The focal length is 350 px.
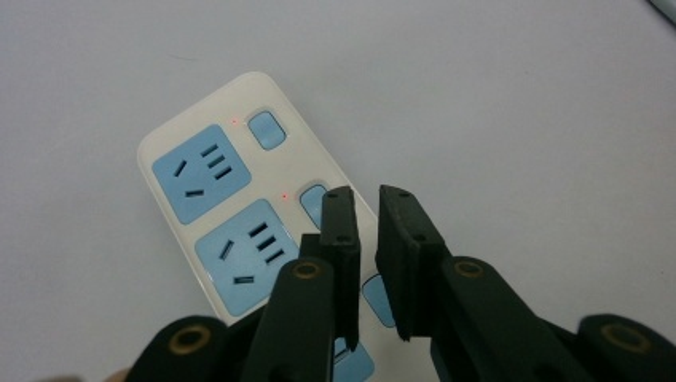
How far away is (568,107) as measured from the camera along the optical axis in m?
0.170

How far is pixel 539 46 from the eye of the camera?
18.2 cm

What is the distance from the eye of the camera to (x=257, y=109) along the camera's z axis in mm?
152

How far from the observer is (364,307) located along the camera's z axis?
12.4cm

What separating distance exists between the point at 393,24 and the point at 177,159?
136 millimetres

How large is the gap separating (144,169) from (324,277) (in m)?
0.116

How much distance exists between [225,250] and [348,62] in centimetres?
11.9

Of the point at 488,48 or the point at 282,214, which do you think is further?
the point at 488,48

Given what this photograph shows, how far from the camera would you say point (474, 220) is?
15.8 cm

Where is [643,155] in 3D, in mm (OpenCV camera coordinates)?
(142, -17, 160)

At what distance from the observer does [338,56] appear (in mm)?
191

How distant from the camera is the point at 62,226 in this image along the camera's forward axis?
0.572ft

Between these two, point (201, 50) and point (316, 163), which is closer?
point (316, 163)

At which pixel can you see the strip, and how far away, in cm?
(206, 171), 14.4 cm

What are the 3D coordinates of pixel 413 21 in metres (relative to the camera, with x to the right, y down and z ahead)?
(0.042, -0.096, 0.194)

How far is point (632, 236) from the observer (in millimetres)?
150

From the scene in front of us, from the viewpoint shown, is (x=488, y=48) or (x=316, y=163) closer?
(x=316, y=163)

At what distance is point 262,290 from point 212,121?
7.6cm
